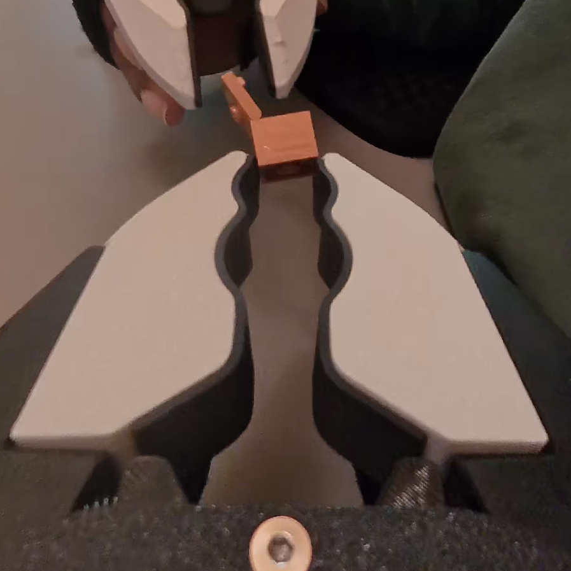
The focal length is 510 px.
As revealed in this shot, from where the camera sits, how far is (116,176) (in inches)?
8.98

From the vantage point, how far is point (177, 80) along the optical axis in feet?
0.449

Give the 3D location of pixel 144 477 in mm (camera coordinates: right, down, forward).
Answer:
(-16, 20, 63)

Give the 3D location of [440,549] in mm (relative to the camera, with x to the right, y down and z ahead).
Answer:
(15, 24, 55)

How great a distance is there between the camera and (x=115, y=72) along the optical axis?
27.2cm

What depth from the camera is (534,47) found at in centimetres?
24.8

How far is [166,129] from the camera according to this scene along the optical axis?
25.7 centimetres

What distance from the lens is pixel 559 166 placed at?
0.225 metres

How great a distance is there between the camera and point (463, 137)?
27.9 cm

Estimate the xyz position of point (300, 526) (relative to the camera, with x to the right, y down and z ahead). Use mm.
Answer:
(2, 23, 56)

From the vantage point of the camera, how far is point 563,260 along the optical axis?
21.6cm

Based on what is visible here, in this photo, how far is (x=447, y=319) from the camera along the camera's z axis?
0.082 meters
